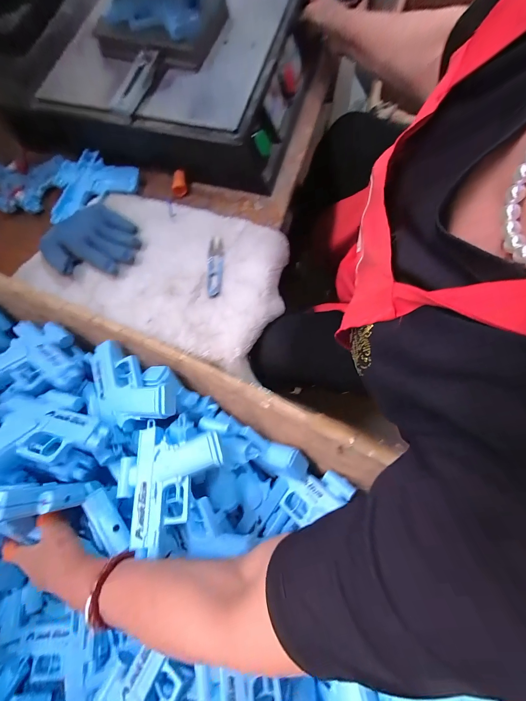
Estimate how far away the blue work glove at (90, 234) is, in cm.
42.6
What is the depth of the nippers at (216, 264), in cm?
41.7
